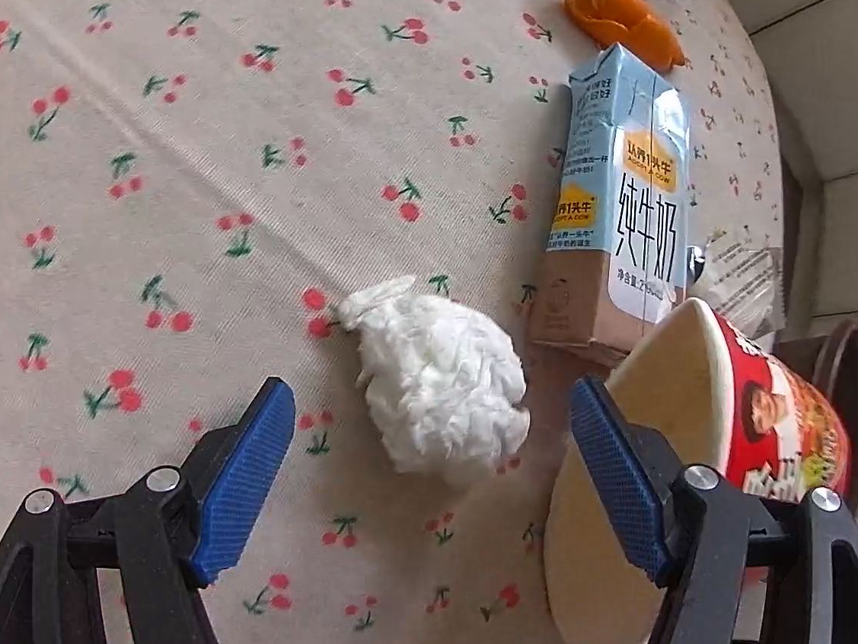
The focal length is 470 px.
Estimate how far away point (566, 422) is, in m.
0.16
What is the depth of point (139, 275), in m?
0.11
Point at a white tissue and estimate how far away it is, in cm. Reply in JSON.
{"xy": [444, 382], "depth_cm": 11.5}
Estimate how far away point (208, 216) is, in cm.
12.1
